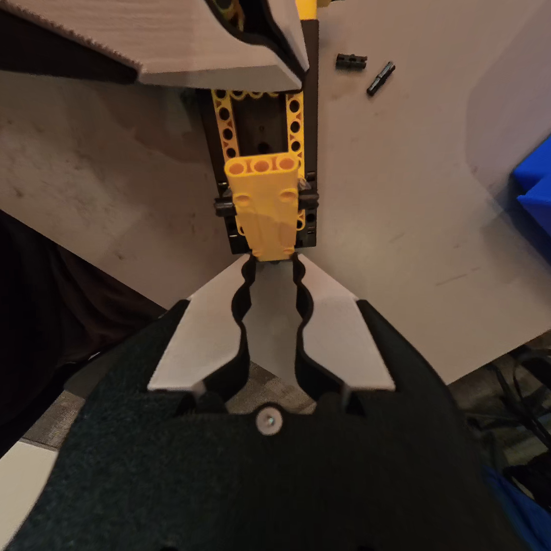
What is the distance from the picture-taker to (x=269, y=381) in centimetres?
135.4

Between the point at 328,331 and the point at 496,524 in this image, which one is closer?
the point at 496,524

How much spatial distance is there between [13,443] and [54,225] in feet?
1.516

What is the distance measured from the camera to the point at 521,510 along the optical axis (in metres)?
0.982

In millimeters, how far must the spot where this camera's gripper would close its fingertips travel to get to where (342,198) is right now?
63

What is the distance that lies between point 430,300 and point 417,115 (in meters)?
0.149

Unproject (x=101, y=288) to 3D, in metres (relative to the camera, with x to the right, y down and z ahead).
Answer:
(-0.226, 0.017, 0.301)

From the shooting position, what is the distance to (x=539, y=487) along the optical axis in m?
1.029

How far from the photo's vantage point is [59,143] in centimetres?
13.9

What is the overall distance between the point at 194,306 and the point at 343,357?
5.8 centimetres

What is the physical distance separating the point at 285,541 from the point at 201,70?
11.4 centimetres

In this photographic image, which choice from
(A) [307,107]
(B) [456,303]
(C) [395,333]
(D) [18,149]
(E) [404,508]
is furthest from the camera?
(B) [456,303]

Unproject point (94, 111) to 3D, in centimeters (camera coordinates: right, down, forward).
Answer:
(-10.4, -9.4, 13.3)

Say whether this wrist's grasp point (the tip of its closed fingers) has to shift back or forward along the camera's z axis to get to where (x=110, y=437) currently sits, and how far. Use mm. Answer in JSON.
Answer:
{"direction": "back", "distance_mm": 100}

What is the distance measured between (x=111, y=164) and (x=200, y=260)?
81 mm

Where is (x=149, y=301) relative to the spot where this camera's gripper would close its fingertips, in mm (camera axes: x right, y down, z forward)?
(-189, 53, 194)

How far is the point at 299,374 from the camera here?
7.8 centimetres

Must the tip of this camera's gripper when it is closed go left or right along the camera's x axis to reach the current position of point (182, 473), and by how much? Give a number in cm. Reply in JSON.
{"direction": "left", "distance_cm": 1.8}

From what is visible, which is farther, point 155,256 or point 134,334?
point 134,334

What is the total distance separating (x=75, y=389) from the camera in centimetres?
36.9

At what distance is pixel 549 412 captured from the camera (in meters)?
1.561

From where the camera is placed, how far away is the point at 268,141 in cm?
11.8

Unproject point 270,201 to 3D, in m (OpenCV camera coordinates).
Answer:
(-0.002, -0.028, 0.087)

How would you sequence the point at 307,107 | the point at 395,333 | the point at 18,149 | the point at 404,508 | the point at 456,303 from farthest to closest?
the point at 456,303
the point at 18,149
the point at 307,107
the point at 395,333
the point at 404,508

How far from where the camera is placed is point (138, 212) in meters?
0.161

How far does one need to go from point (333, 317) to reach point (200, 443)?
0.186ft

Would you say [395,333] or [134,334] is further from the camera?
[134,334]
